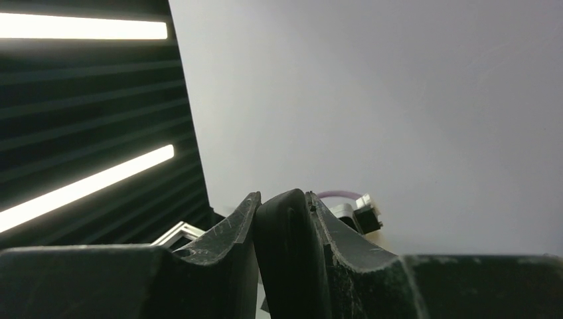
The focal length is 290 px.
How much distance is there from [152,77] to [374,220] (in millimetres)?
2352

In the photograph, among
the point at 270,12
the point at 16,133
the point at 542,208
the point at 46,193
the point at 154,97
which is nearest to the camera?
the point at 542,208

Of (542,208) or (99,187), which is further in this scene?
(99,187)

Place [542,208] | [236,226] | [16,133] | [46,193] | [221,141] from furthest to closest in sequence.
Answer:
[46,193] → [16,133] → [221,141] → [542,208] → [236,226]

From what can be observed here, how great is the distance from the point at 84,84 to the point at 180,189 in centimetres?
116.9

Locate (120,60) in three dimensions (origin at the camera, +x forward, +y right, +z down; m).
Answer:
(1.971, -1.150, -0.714)

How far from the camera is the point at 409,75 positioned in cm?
52.2

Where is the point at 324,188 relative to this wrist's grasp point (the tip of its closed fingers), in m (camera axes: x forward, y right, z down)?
(0.607, 0.100, 0.039)

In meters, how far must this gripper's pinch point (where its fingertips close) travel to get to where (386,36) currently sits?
0.480

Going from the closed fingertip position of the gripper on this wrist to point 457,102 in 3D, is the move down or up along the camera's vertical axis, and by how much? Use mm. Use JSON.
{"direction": "up", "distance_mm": 134}

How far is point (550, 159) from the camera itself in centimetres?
47.2

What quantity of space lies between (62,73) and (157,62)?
0.679m

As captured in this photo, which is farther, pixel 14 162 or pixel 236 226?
pixel 14 162

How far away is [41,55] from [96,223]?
112.2cm

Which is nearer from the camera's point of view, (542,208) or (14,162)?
(542,208)

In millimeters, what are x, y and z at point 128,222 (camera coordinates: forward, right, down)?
(2253, -1248, 467)

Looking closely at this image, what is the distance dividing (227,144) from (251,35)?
341 mm

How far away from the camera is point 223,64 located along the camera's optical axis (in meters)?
0.749

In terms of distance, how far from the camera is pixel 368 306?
0.056m

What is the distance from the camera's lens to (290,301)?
0.110 m

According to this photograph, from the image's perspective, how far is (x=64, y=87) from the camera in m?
1.698

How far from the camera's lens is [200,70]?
0.803 metres

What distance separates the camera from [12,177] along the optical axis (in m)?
1.546

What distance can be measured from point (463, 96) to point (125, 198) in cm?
232.9

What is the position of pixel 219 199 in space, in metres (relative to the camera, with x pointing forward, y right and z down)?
(1.052, -0.246, 0.132)

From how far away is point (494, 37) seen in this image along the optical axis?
1.441ft

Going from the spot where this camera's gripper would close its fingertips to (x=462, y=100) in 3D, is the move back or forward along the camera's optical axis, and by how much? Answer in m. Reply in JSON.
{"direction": "forward", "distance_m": 0.349}
